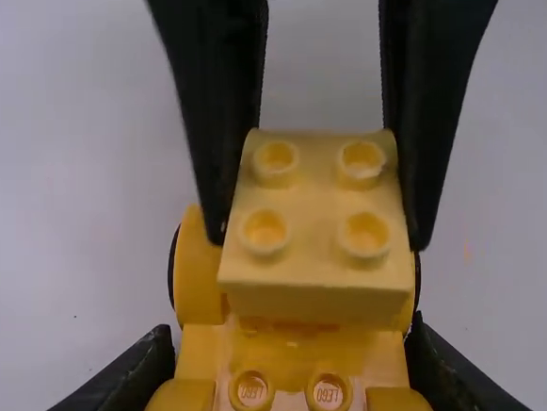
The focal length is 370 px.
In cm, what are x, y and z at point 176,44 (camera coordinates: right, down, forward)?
(-1.7, -2.7, 6.3)

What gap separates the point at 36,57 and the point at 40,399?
6.49 inches

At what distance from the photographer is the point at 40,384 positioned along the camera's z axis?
0.098 meters

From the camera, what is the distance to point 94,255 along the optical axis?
0.120 metres

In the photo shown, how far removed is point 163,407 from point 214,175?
43 millimetres

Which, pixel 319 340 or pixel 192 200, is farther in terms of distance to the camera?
pixel 192 200

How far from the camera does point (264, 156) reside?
0.248ft

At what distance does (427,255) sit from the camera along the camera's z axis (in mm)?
116

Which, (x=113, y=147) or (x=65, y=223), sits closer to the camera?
(x=65, y=223)

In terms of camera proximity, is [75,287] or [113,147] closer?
[75,287]

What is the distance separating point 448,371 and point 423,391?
0.011 m

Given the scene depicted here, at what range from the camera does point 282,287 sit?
0.206 ft

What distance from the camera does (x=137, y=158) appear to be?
0.144 metres

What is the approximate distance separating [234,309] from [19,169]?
121 mm

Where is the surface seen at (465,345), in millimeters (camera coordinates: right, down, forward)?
(53, 39, 99)

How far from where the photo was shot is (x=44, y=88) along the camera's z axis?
172 millimetres

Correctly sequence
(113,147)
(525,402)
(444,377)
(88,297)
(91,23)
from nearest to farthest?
(444,377) → (525,402) → (88,297) → (113,147) → (91,23)

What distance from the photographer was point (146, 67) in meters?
0.179

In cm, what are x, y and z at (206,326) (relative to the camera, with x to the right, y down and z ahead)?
(-1.5, 2.7, 8.2)

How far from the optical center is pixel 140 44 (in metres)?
0.190

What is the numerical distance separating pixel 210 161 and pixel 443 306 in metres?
0.081

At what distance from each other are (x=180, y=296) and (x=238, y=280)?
0.083 ft

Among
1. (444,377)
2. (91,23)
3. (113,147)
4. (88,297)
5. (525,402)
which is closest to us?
(444,377)
